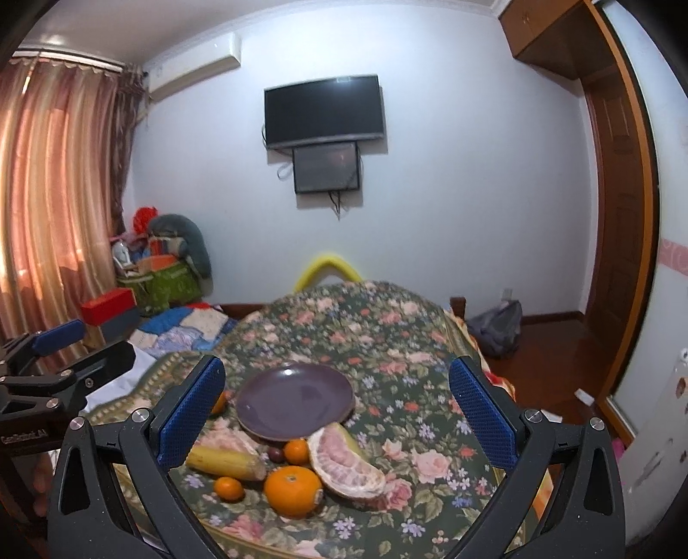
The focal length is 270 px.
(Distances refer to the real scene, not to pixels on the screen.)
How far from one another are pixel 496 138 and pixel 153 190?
2.541 meters

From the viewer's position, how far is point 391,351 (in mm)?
562

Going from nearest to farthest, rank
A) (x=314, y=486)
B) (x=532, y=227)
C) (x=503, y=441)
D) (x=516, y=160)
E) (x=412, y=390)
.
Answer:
(x=503, y=441), (x=314, y=486), (x=412, y=390), (x=516, y=160), (x=532, y=227)

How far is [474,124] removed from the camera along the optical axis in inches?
50.69

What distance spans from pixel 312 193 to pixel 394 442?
4.925ft

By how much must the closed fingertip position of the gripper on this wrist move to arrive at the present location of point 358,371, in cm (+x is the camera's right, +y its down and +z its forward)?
(4.0, 12.3, 34.4)

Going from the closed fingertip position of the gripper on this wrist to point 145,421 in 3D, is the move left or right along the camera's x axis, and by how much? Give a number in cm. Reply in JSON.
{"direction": "left", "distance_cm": 6.2}

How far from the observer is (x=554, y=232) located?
1.411 meters

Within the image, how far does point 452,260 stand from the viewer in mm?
1590

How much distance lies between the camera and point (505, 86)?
1142mm

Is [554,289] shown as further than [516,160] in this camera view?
Yes

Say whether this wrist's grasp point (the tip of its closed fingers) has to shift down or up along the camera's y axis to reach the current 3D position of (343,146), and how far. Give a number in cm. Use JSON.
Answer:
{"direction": "up", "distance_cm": 83.5}

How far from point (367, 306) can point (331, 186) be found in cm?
93.5

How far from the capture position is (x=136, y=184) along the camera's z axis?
1.678 m

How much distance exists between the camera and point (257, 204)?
5.349 feet

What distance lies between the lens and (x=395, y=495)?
0.748ft

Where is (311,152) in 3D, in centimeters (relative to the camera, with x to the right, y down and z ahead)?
(-14.2, -77.6, 142.3)

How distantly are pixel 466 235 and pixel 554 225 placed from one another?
0.750m

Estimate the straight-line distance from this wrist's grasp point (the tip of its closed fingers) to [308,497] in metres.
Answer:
0.193

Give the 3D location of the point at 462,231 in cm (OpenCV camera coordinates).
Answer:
(79.3, -34.1, 152.3)

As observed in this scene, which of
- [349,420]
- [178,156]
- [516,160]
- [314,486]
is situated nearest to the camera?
[314,486]

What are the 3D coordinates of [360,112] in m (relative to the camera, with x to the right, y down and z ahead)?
(0.142, -1.011, 1.315)

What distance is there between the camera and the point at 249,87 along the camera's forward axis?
1.381m

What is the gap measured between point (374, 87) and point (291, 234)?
3.526 ft

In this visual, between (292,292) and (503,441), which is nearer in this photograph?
(503,441)

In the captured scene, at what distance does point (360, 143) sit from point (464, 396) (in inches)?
63.74

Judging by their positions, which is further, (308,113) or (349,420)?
(308,113)
